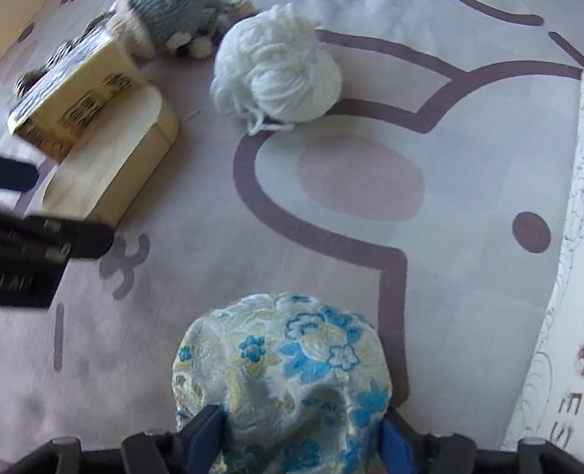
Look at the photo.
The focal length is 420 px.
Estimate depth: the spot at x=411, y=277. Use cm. 17.9
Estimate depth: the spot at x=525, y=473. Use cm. 6.3
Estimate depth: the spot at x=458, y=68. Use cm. 21.3
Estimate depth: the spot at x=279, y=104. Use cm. 18.8
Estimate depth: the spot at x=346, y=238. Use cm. 19.0
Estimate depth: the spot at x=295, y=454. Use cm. 10.3
